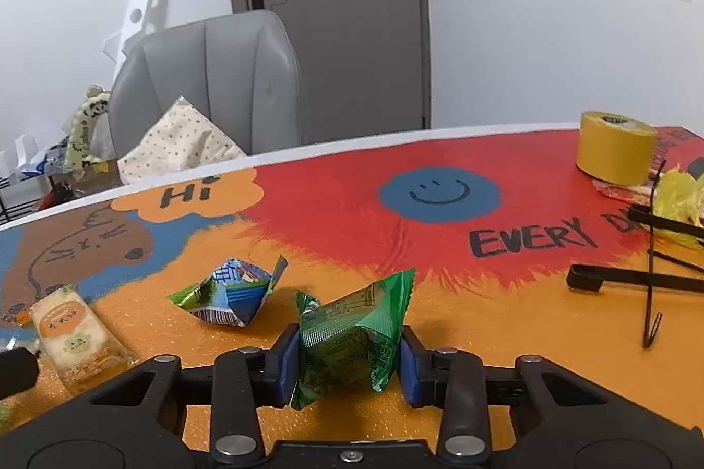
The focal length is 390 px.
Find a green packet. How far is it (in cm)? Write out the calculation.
Location: (350, 337)
Edges: (300, 336), (398, 341)
Span in the image = sqrt((398 - 300)^2 + (341 - 336)^2) = 98 px
Physical span: about 3.2 cm
Distance from the camera = focal length * physical span / span in the image = 390 * 3.2 / 98 = 12.7 cm
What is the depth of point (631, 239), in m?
0.22
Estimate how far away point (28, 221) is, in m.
0.33
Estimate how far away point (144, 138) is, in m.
0.77
